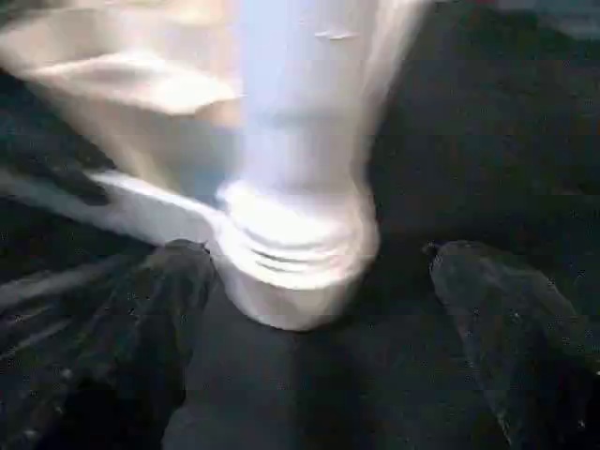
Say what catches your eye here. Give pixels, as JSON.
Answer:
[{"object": "socket", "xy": [300, 262]}]

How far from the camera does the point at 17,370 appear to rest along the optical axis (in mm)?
162
